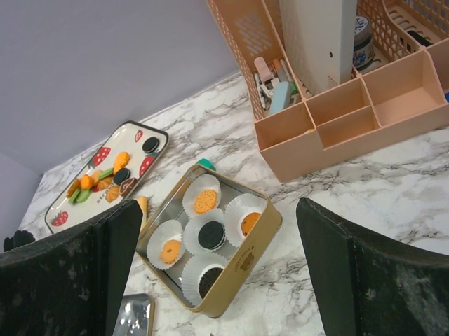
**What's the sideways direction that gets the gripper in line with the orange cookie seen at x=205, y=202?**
left

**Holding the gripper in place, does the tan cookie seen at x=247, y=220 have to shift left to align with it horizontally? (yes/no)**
Yes.

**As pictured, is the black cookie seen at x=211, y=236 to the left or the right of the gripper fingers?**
left

